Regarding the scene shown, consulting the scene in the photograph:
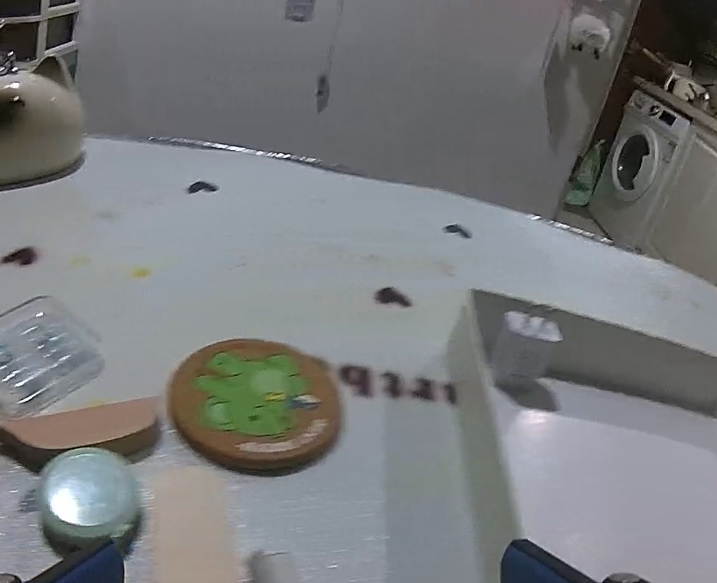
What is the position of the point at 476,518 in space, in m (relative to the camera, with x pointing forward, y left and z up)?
(0.278, -0.063, -0.116)

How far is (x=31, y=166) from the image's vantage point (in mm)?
480

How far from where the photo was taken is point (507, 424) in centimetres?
34.7

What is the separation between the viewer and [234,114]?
1.188 m

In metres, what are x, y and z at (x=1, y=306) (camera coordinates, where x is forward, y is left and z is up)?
(0.333, 0.238, 0.001)

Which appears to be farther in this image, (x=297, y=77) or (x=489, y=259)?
(x=297, y=77)

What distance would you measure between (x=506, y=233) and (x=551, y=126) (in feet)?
2.333

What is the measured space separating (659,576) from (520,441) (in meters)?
0.122

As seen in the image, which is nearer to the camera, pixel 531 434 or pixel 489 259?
pixel 531 434

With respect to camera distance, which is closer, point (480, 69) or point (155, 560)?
point (155, 560)

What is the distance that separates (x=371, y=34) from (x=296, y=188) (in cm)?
68.5

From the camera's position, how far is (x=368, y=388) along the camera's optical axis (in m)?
0.349

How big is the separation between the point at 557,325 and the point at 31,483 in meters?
0.346

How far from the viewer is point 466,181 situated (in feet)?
4.156

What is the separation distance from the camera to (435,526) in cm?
27.1

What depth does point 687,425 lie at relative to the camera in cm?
40.1

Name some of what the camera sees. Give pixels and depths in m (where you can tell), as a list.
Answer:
- white charger plug [525, 348]: 0.361 m
- clear plastic case [32, 355]
- round cork coaster [257, 404]: 0.303 m
- shallow white tray [475, 389]: 0.317 m
- cat-shaped ceramic pot [4, 132]: 0.448 m
- pale green glass disc [90, 498]

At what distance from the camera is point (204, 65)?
1133mm
